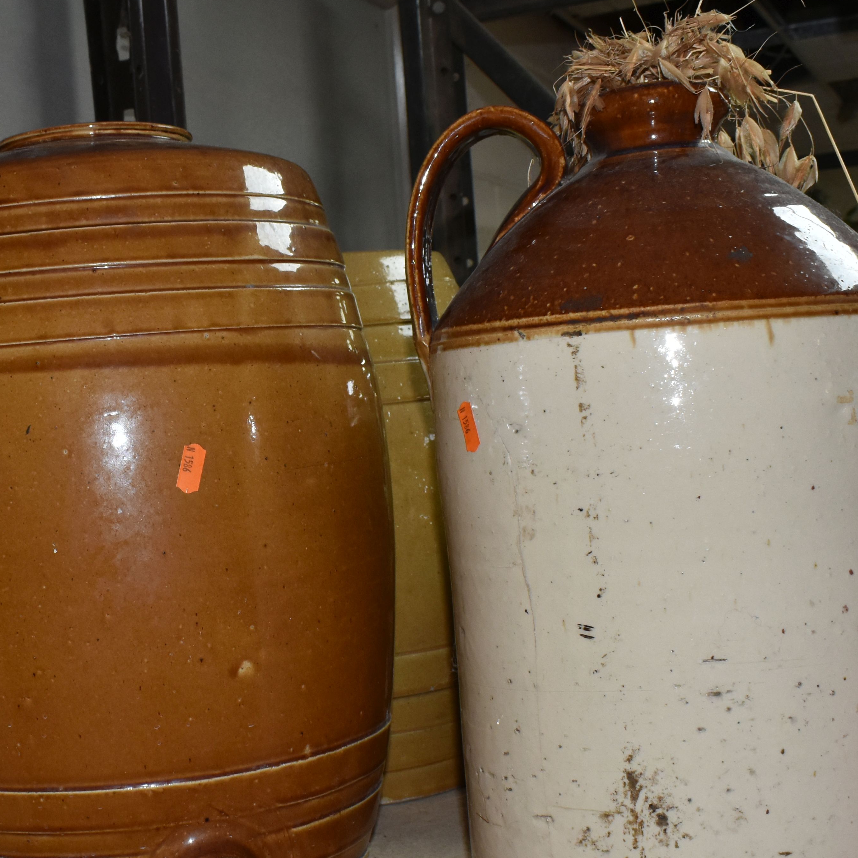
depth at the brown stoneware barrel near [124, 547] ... 83.9 centimeters
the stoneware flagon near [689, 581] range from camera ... 78.4 centimeters
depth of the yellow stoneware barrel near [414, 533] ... 107.3 centimeters
